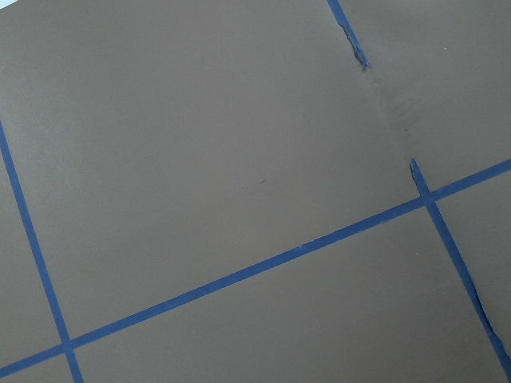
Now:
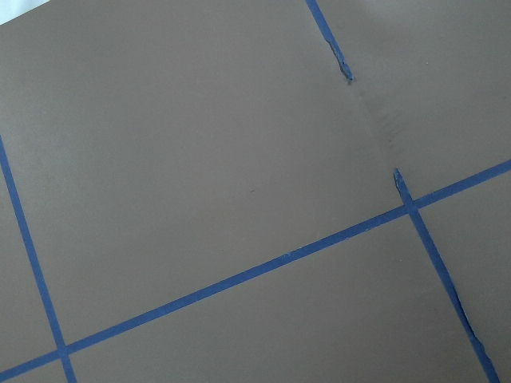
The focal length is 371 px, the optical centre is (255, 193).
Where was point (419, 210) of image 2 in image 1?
[436, 202]
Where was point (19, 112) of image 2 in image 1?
[21, 100]
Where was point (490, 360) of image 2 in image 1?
[509, 357]
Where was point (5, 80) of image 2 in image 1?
[6, 66]
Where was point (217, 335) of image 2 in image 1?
[226, 330]
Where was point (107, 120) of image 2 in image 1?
[111, 107]
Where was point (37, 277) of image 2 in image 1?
[40, 269]
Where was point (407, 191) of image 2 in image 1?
[424, 183]
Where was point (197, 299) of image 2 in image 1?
[205, 293]
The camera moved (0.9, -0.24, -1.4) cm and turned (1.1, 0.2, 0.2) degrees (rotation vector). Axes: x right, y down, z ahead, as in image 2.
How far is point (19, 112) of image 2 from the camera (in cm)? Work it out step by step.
Match in image 1: (21, 100)
Lens distortion: small
Without the rotation = (21, 100) rotated by (-1.1, -0.2, -0.2) degrees = (20, 108)
Parallax in y = 108 - 112 = -4 px, too small to triangulate
Depth by eye ≈ 45.0 cm
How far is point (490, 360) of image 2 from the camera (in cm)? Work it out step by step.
Match in image 1: (509, 357)
Lens distortion: small
Without the rotation = (509, 357) rotated by (-1.1, -0.2, -0.2) degrees = (510, 364)
Parallax in x = 510 - 490 = 20 px
Pixels from centre = 510 - 255 = 255 px
Depth = (focal length * move right - pixels from centre * move ahead) / parallax = (371 * 0.9 - 255 * (-1.4)) / 20 = (333.9 - (-357)) / 20 = 690.9 / 20 = 34.5 cm
